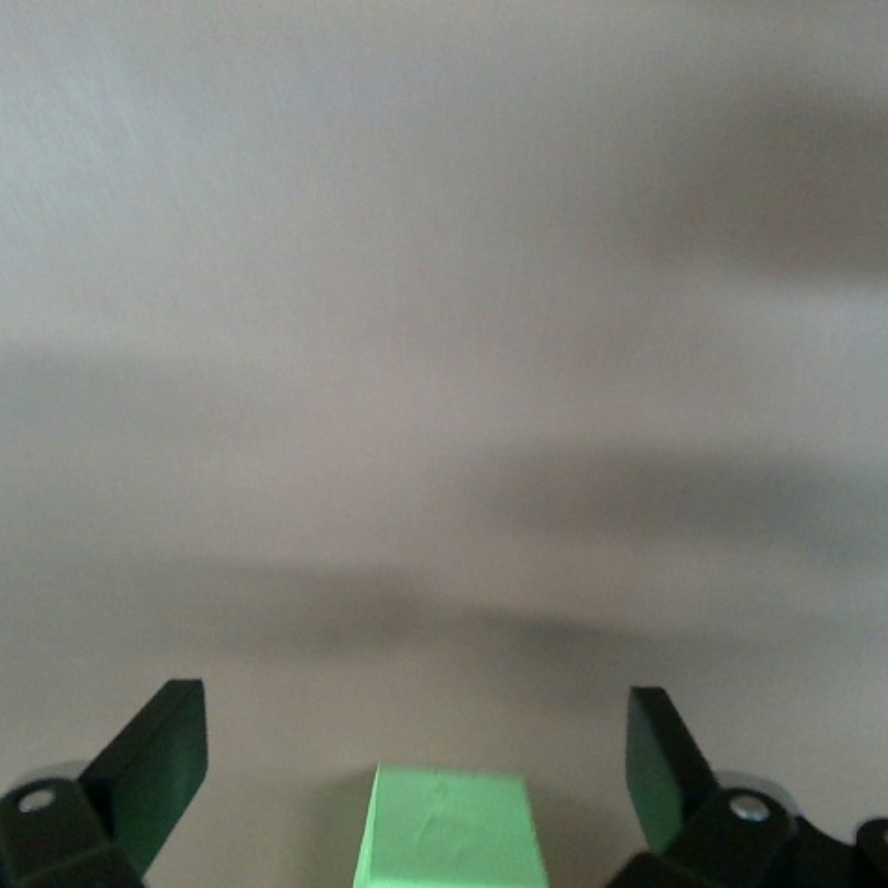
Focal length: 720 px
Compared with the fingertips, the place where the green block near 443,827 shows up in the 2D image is lower.
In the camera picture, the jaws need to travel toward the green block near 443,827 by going down.
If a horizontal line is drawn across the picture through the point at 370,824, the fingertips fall above it.
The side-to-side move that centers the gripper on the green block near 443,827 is 3 millimeters right.
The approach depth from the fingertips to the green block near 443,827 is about 83 millimeters.
